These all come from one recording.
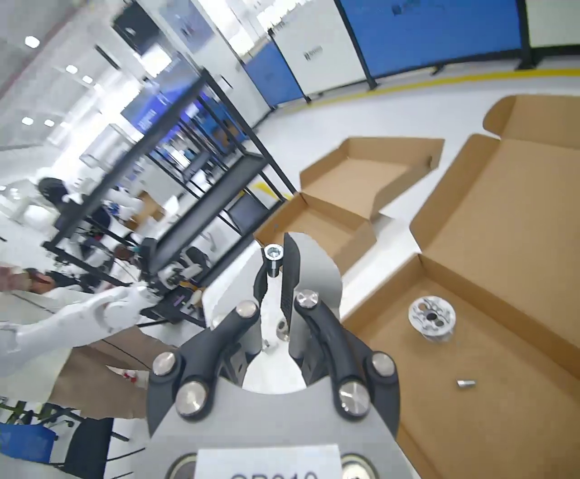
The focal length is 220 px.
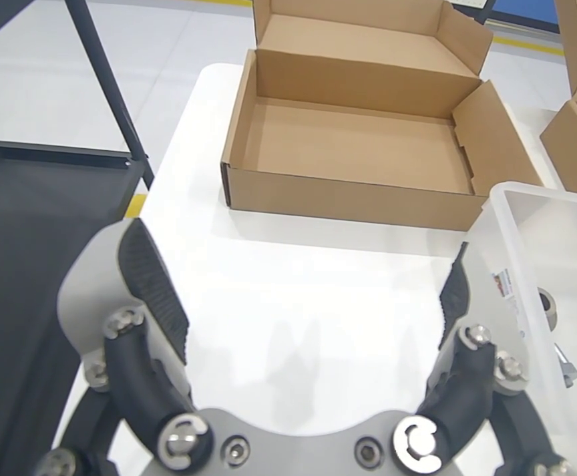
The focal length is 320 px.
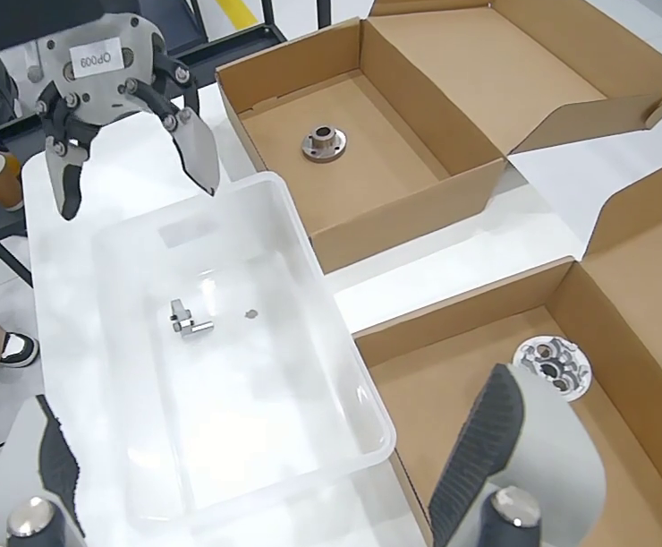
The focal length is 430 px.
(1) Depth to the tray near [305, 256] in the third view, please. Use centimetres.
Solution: ~39.4 cm
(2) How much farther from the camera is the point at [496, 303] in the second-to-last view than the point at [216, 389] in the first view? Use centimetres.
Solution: 3.1 cm
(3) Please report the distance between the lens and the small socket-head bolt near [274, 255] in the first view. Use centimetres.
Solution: ~12.5 cm
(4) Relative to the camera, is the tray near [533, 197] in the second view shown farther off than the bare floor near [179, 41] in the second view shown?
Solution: nope
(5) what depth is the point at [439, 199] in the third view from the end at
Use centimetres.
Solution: ~32.4 cm
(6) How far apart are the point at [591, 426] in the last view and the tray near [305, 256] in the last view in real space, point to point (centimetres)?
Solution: ~28.9 cm
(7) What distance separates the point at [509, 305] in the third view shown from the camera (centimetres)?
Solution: ~41.6 cm
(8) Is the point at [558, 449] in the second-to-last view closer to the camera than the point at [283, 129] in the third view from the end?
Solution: yep
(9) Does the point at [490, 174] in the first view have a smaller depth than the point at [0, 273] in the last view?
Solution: yep
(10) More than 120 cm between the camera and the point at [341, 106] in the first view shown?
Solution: yep
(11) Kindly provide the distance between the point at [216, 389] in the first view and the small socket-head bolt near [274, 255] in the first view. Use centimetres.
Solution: ~7.3 cm
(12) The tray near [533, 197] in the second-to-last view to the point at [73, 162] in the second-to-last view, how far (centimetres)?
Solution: ~73.1 cm
